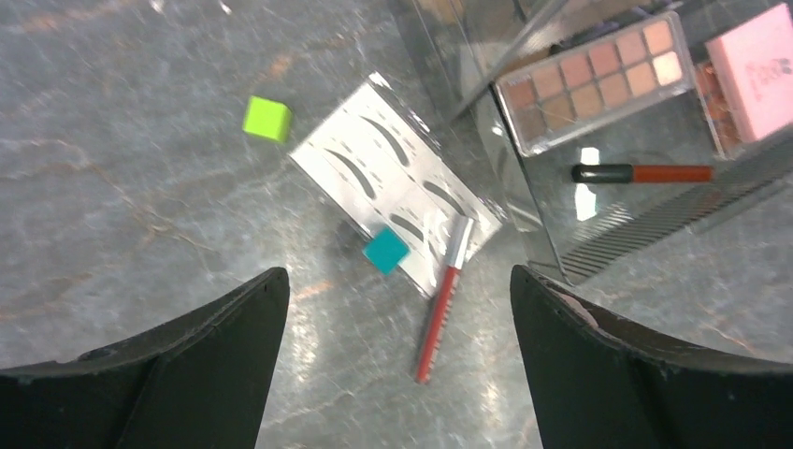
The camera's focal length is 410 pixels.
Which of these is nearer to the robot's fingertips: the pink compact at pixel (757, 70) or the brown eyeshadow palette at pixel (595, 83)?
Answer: the brown eyeshadow palette
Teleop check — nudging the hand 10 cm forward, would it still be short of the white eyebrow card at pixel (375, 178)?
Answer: yes
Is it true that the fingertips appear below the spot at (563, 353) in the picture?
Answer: no
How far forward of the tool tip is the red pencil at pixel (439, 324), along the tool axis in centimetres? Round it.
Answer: 6 cm
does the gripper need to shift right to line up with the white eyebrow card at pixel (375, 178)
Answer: no
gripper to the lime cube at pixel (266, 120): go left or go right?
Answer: left
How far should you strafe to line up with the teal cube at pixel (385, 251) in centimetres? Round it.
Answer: left by 1 cm
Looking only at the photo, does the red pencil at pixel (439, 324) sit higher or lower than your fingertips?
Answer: lower
